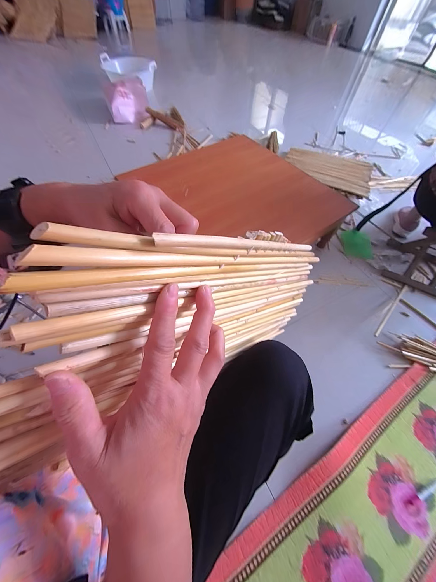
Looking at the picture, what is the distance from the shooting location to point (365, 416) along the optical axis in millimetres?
634

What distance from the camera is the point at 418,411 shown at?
2.129ft

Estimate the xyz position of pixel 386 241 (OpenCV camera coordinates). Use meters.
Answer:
(0.804, -0.236, 1.036)

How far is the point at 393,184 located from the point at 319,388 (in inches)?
51.57

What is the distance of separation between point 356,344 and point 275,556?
60.8cm

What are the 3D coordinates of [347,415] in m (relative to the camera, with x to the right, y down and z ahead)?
(0.384, 0.367, 0.640)

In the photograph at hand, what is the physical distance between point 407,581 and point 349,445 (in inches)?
9.67

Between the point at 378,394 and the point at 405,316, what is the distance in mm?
346

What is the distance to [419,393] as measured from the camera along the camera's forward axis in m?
0.673

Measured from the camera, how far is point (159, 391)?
14.6 cm

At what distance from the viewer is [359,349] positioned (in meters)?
0.756

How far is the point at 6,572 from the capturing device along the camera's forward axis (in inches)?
5.33

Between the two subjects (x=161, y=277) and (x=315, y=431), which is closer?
(x=161, y=277)

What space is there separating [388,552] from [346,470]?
0.507ft

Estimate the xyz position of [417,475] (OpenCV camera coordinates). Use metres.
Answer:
(0.523, 0.483, 0.567)

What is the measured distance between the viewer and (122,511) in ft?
0.433

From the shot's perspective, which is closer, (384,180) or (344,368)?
(344,368)

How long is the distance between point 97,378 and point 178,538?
12.2cm

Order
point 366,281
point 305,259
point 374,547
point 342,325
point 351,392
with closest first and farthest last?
point 305,259 → point 374,547 → point 351,392 → point 342,325 → point 366,281

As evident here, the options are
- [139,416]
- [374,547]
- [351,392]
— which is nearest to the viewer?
[139,416]

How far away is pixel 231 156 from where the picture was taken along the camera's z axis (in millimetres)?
1002

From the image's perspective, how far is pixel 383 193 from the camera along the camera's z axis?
1267 millimetres

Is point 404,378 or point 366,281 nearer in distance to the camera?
point 404,378
